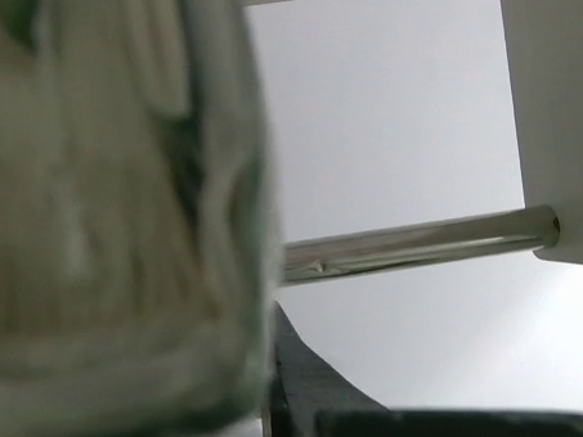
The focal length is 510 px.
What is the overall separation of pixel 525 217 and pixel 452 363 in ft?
1.342

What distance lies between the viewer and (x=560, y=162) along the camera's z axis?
28.0 cm

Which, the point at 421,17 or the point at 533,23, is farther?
the point at 421,17

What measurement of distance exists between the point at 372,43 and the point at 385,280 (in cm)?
27.8

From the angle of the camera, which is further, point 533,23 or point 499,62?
point 499,62

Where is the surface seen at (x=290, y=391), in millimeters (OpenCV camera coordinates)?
(0, 29, 83)

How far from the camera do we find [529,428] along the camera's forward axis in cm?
3.3

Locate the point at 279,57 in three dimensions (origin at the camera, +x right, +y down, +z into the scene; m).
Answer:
(-0.014, -0.182, 0.581)

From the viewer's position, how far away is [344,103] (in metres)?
0.594

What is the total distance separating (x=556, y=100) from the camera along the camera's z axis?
278mm

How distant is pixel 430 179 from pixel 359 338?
211 millimetres

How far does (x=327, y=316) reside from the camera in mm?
613

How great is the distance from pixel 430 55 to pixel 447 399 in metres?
0.426

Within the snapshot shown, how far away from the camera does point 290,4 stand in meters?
0.578

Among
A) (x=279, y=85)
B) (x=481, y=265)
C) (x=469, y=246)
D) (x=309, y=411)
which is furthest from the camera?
(x=481, y=265)

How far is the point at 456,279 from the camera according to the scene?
2.080ft

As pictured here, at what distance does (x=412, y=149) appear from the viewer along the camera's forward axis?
1.992 ft

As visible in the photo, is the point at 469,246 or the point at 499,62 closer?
the point at 469,246

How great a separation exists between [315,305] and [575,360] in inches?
14.30

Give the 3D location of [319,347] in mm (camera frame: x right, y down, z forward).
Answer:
(35, 159, 617)

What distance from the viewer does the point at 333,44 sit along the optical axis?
0.587m

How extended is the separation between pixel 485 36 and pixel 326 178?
245mm

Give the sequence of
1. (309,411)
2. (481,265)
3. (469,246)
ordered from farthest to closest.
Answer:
1. (481,265)
2. (469,246)
3. (309,411)
